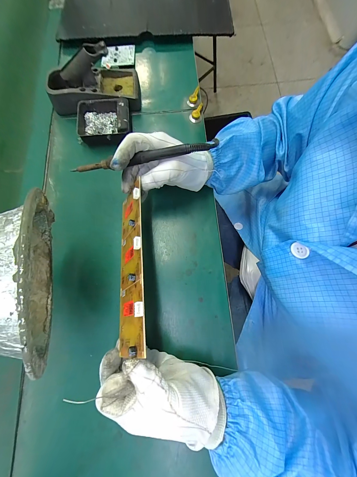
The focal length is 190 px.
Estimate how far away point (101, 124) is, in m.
0.34
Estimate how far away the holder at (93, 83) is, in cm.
35.3
